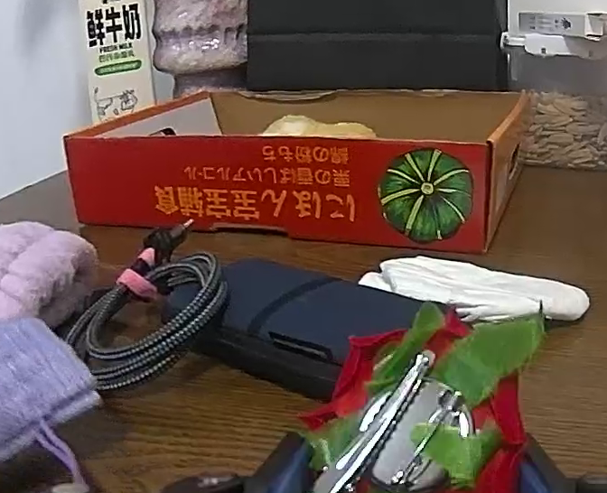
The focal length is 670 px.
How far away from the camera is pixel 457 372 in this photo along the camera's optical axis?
0.434ft

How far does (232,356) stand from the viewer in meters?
0.29

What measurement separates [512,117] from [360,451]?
0.37 meters

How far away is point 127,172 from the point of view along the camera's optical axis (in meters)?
0.48

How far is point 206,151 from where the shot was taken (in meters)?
0.45

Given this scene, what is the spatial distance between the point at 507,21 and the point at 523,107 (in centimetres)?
14.8

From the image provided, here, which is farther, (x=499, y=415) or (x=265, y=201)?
(x=265, y=201)

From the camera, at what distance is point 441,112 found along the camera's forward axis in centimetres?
60.1

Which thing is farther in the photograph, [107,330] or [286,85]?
[286,85]

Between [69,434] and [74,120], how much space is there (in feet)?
2.54

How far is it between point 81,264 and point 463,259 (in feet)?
0.73

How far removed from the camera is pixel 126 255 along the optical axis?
450 mm

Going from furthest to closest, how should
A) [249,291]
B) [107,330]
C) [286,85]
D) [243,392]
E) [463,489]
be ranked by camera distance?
[286,85]
[107,330]
[249,291]
[243,392]
[463,489]

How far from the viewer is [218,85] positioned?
27.72 inches

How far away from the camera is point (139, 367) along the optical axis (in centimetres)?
26.9

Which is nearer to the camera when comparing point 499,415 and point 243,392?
point 499,415

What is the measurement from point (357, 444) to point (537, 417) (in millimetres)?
140

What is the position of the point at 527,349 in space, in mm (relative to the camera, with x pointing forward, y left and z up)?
(133, -46, -21)

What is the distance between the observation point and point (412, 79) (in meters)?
0.61

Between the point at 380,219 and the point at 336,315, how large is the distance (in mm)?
156

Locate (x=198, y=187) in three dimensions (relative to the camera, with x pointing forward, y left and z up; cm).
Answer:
(46.4, 7.4, 4.1)

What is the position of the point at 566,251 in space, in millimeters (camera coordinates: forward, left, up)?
(400, -165, -2)

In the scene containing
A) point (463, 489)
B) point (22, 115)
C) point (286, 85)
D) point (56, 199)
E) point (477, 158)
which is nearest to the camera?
point (463, 489)
